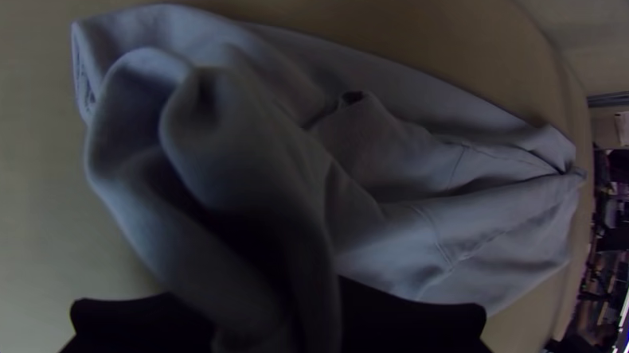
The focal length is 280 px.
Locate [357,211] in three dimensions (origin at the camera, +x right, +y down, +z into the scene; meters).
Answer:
(0.020, 0.016, 0.126)

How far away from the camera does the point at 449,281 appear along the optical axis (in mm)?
163

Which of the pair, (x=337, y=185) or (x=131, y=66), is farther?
(x=337, y=185)

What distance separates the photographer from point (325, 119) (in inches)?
4.80

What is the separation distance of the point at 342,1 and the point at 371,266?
0.538 ft

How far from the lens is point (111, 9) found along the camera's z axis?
0.104 metres

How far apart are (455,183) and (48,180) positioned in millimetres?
232

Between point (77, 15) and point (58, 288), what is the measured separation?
16.2cm

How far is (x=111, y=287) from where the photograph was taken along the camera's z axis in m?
0.106

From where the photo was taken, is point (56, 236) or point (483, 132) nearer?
point (56, 236)

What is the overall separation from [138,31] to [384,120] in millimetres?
124

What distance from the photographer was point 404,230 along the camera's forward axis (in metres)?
0.136

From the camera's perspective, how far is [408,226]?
5.37 inches

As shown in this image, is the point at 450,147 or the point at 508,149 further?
the point at 508,149

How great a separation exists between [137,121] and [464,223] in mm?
178

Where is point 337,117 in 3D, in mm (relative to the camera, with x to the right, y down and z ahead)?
(11, -27, 123)

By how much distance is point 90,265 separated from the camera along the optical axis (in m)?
0.102

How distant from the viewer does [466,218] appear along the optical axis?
15.3cm

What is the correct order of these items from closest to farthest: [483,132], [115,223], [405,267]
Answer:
[115,223]
[405,267]
[483,132]

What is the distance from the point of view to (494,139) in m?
0.169

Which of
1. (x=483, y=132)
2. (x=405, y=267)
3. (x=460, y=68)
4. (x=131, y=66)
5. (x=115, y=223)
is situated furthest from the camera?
(x=460, y=68)

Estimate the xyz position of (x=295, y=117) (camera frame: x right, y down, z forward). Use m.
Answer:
(-0.008, -0.026, 0.117)

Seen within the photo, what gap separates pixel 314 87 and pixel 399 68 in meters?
0.053
